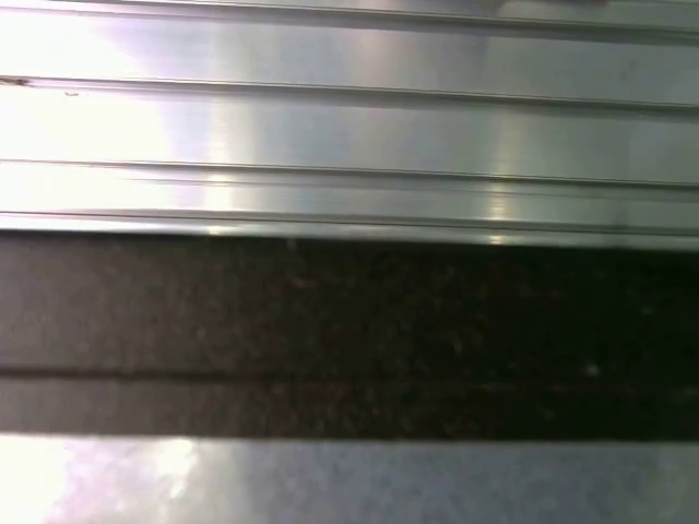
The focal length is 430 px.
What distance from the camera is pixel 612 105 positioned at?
21.8 cm

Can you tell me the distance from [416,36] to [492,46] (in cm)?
3.8

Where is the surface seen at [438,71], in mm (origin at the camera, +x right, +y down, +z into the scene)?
(45, -98, 214)

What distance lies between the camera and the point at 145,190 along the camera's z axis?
0.216m

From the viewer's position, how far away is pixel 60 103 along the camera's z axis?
20.9cm

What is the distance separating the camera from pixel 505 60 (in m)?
0.215

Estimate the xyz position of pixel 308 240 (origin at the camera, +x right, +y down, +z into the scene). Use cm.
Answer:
(-2.0, -1.3, 21.3)

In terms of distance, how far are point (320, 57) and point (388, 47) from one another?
0.034 meters

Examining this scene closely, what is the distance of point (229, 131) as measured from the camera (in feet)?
0.702

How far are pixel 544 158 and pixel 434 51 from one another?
0.254 feet

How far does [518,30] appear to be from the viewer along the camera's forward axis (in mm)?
215

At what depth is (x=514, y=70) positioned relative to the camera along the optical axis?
0.215 m

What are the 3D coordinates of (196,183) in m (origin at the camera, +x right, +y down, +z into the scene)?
(-0.077, -0.042, 0.217)

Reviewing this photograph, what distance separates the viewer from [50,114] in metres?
0.209

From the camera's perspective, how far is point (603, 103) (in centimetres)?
21.7

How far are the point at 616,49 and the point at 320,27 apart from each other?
0.150 metres

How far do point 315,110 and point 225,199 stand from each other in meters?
0.063

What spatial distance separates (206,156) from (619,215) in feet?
0.708
